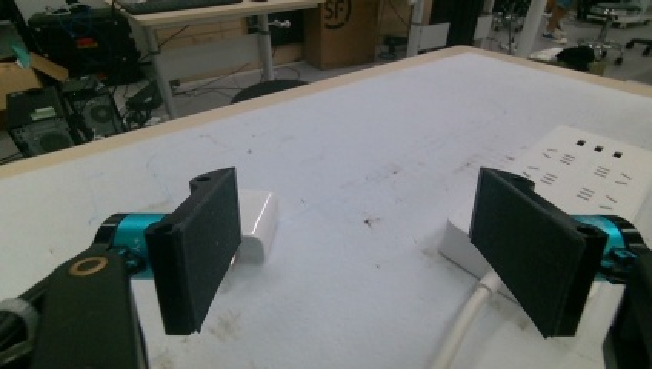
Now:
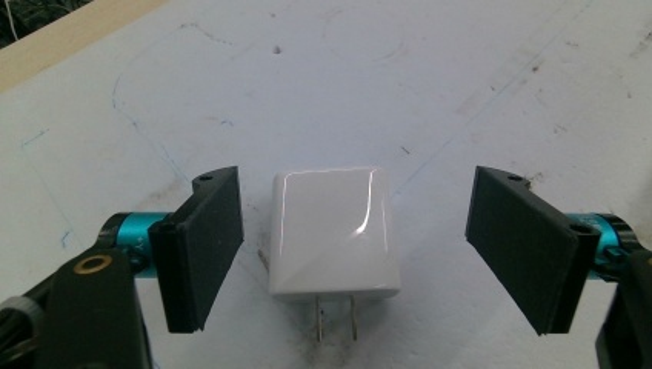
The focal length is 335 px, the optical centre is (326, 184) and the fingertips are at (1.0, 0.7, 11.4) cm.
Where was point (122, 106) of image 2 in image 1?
[151, 166]
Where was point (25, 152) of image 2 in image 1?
[88, 181]
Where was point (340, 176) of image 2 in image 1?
[252, 196]
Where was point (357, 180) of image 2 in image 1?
[261, 198]
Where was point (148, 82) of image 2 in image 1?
[170, 157]
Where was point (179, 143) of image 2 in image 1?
[175, 185]
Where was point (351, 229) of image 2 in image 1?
[251, 223]
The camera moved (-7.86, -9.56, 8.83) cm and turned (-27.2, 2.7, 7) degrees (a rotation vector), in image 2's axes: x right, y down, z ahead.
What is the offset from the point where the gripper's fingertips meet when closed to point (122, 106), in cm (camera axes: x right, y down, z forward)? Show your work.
Match in image 1: (151, 166)
Lens distortion: small
With the camera's turn undone = (151, 166) rotated by (27.2, -2.7, -7) degrees = (92, 14)
Shift in y = 14 - 106 = -92 px
Pixels from centre = 14 - 184 = -170 px
Depth = (focal length * move down - pixels from centre * move ahead) / shift = (335 * (-9.56) - (-170) * 8.83) / (-92) = (-3202.6 - (-1501.1)) / (-92) = -1701.5 / (-92) = 18.5 cm
Right of the camera = (x - centre x) * depth / focal length = (122 - 326) * 18.5 / 335 = -11.3 cm
Down from the camera = (y - centre y) * depth / focal length = (106 - 184) * 18.5 / 335 = -4.3 cm
From the fingertips = (right, down, depth) - fingertips = (-11.3, -4.3, 18.5) - (1.0, 0.7, 11.4) = (-12.3, -5.0, 7.1) cm
Between the fingers? no
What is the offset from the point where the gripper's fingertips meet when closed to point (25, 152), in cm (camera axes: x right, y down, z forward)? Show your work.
Match in image 1: (88, 181)
Lens distortion: small
With the camera's turn undone = (88, 181) rotated by (27.2, -2.7, -7) degrees = (27, 42)
Shift in y = 42 - 152 = -110 px
Pixels from centre = 42 - 184 = -142 px
Depth = (focal length * move down - pixels from centre * move ahead) / shift = (335 * (-9.56) - (-142) * 8.83) / (-110) = (-3202.6 - (-1253.86)) / (-110) = -1948.74 / (-110) = 17.7 cm
Right of the camera ~ -16.1 cm
Down from the camera ~ -1.7 cm
From the fingertips = (right, down, depth) - fingertips = (-16.1, -1.7, 17.7) - (1.0, 0.7, 11.4) = (-17.1, -2.4, 6.3) cm
Between the fingers? no
